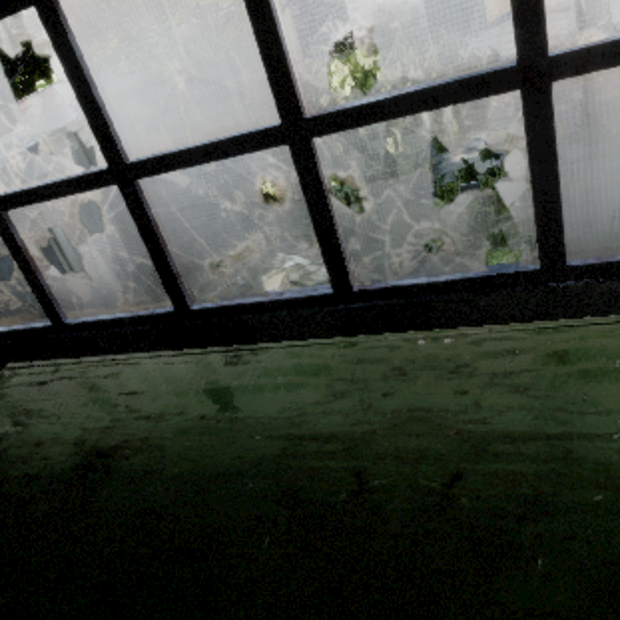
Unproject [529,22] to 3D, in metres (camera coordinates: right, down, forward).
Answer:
(1.04, -1.38, 3.29)

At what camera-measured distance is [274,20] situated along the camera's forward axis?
3.58 metres

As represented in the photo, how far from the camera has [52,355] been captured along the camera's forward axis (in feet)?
18.4

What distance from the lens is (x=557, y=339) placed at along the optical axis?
2.90 m

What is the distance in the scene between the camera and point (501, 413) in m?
2.60

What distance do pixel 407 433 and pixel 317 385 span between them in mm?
595

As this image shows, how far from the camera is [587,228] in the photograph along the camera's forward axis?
9893 millimetres

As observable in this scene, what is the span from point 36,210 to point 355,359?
8.55m

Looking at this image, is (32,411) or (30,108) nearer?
(32,411)

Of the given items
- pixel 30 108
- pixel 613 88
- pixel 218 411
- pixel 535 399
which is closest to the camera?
pixel 535 399

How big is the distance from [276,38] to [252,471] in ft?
7.81

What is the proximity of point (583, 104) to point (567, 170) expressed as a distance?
101 inches

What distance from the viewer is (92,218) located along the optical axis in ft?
37.2

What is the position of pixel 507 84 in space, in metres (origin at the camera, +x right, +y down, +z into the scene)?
(1.00, -1.14, 3.47)

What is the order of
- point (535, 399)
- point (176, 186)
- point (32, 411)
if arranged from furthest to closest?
1. point (176, 186)
2. point (32, 411)
3. point (535, 399)

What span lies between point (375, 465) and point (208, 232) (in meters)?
12.5

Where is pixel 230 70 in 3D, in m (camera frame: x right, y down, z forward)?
(-1.97, -5.71, 15.62)

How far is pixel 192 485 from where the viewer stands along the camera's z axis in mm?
2722

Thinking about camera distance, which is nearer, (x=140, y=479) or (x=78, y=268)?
(x=140, y=479)

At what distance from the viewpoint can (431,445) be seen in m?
2.55

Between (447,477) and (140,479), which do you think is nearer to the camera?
(447,477)

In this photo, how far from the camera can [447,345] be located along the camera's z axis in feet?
10.1

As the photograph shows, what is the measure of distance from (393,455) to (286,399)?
2.29 ft
